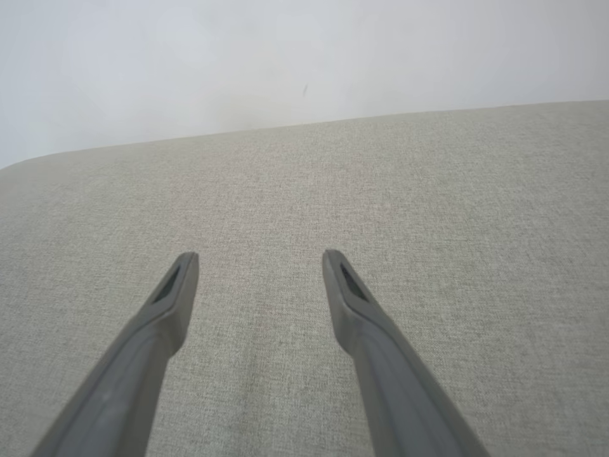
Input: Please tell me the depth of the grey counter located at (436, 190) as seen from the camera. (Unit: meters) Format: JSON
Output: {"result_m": 0.245}
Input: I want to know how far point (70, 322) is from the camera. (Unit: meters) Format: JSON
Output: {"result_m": 0.188}
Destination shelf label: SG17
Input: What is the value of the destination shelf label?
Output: The destination shelf label is SG17.
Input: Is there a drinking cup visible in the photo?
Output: No, there is no drinking cup visible in the photo.
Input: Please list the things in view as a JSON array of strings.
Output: ["two grey gripper fingers", "greyish-beige textured surface", "white wall-like background"]
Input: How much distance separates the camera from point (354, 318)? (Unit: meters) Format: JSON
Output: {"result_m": 0.082}
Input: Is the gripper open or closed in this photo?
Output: The gripper is open.
